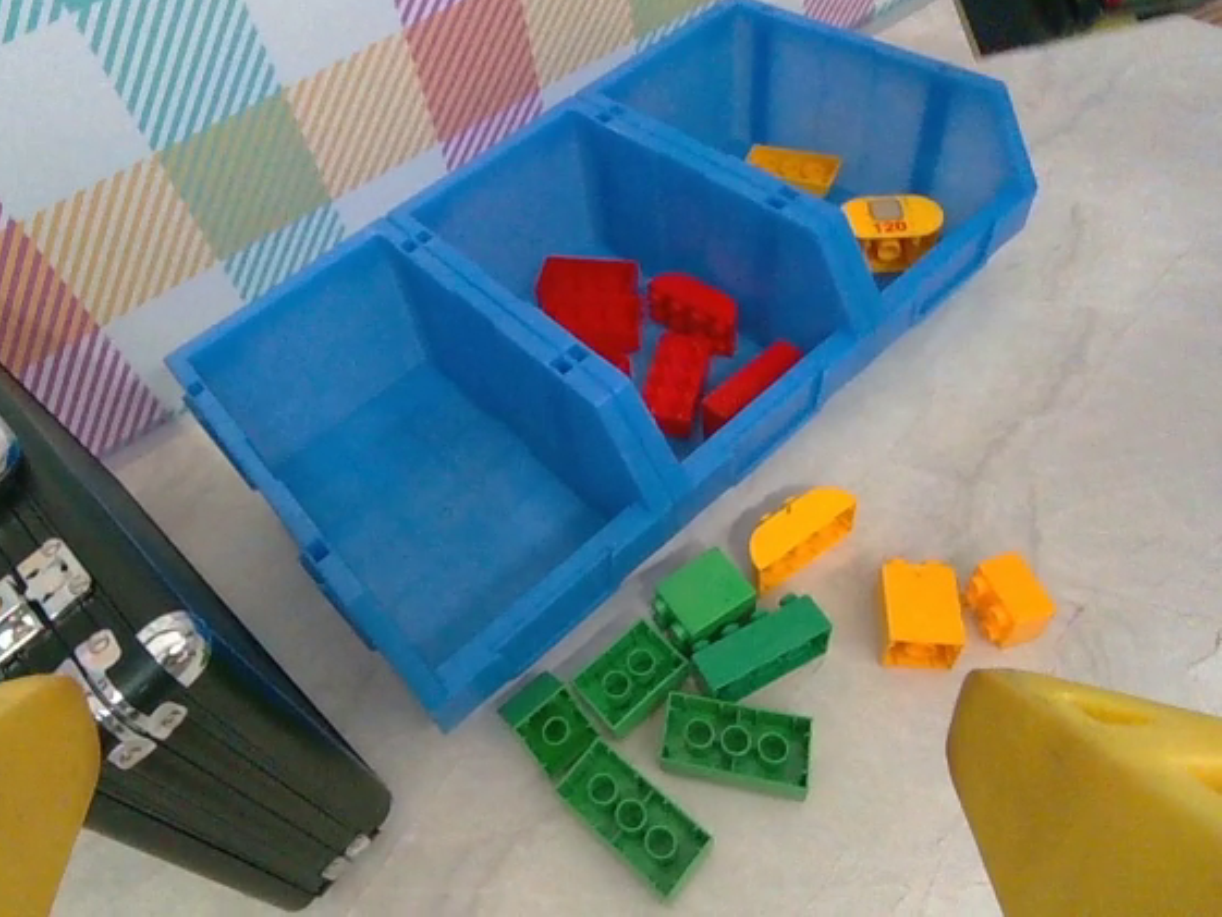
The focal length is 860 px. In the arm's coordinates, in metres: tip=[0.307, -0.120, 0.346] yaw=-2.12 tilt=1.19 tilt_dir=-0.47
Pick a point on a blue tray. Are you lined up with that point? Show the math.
Blue tray: at (441, 495)
Spot straight below the gripper: below the picture
Gap right in the picture ≈ -0.105 m
Gap up in the picture ≈ 0.264 m
Picture right, in the arm's axes = (cos(yaw), sin(yaw)) = (cos(-2.12), sin(-2.12)) = (-0.522, -0.853)
Picture up, in the arm's axes = (-sin(yaw), cos(yaw)) = (0.853, -0.522)
Move = gap right × picture right + gap up × picture up = -0.105 × (-0.522, -0.853) + 0.264 × (0.853, -0.522) = (0.280, -0.048) m
Goal = tip + move = (0.307, -0.120) + (0.280, -0.048) = (0.587, -0.168) m
Distance to move = √(0.280² + (-0.048)²) = 0.284 m
Lined up (within 0.02 m)? 0.284 ≥ 0.02, so no
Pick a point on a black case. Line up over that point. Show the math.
Black case: at (66, 634)
Spot straight below the gripper: below the picture
Gap right in the picture ≈ -0.155 m
Gap up in the picture ≈ 0.080 m
Picture right, in the arm's axes = (cos(yaw), sin(yaw)) = (cos(-2.12), sin(-2.12)) = (-0.522, -0.853)
Picture up, in the arm's axes = (-sin(yaw), cos(yaw)) = (0.853, -0.522)
Move = gap right × picture right + gap up × picture up = -0.155 × (-0.522, -0.853) + 0.080 × (0.853, -0.522) = (0.149, 0.090) m
Goal = tip + move = (0.307, -0.120) + (0.149, 0.090) = (0.456, -0.030) m
Distance to move = √(0.149² + 0.090²) = 0.174 m
Lined up before the move (within 0.02 m)? 0.174 ≥ 0.02, so no
